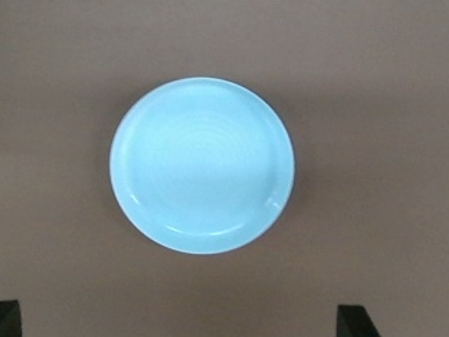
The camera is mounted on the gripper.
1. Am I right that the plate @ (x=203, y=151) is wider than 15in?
no
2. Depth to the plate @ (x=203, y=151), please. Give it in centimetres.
The camera is 56cm from the plate @ (x=203, y=151).
